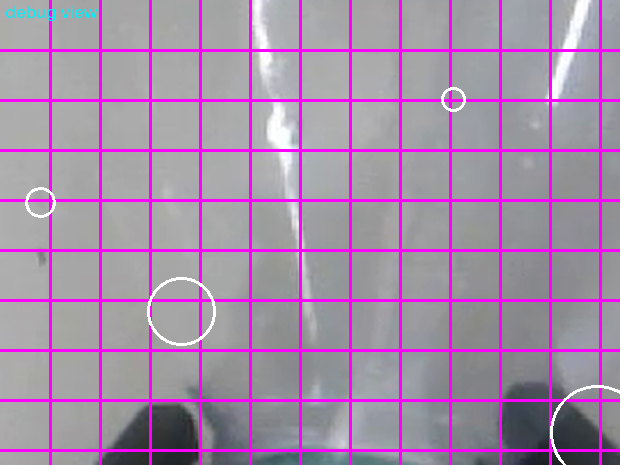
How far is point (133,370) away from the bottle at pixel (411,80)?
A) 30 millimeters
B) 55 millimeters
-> B
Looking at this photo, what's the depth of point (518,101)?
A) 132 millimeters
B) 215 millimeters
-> A
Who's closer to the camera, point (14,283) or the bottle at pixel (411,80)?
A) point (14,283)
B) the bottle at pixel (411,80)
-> B
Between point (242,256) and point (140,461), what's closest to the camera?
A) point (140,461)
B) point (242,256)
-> A
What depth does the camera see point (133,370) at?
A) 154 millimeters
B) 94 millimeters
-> A
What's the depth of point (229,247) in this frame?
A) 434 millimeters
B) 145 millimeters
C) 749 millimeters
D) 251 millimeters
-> B
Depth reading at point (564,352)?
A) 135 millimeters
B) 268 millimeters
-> A
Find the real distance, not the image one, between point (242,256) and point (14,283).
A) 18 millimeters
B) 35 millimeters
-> B
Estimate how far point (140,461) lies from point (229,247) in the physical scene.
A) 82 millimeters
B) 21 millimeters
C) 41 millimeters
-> C
